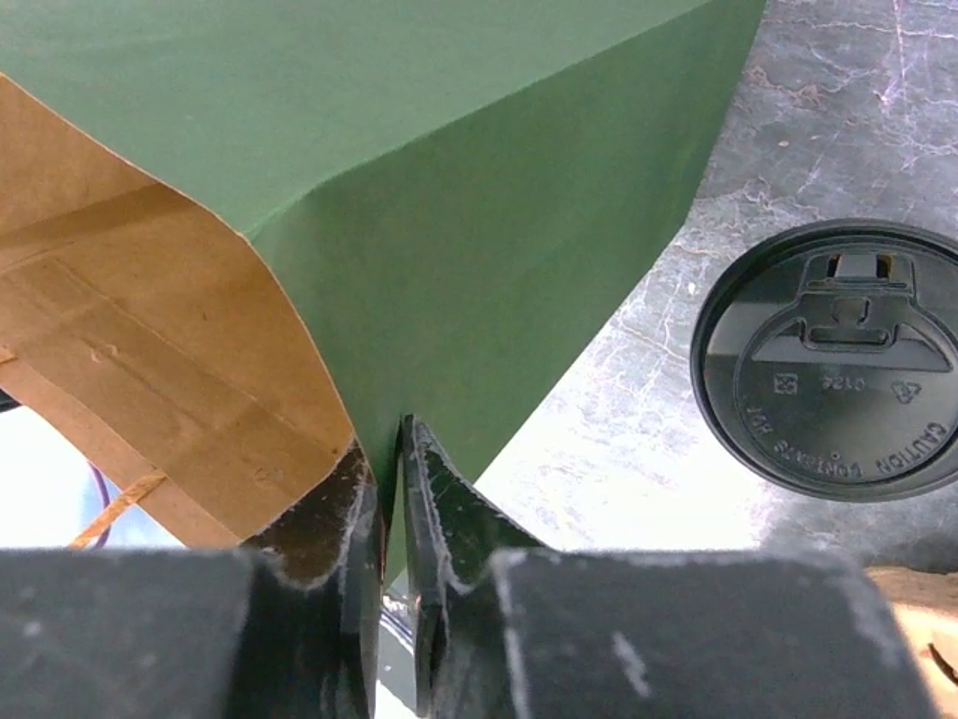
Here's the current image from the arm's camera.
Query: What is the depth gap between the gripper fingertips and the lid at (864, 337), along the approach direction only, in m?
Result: around 0.046 m
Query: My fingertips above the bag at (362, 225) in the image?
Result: no
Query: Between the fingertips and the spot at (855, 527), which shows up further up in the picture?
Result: the fingertips
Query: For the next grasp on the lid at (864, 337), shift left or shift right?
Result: right
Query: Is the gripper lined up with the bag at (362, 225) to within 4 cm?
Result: no
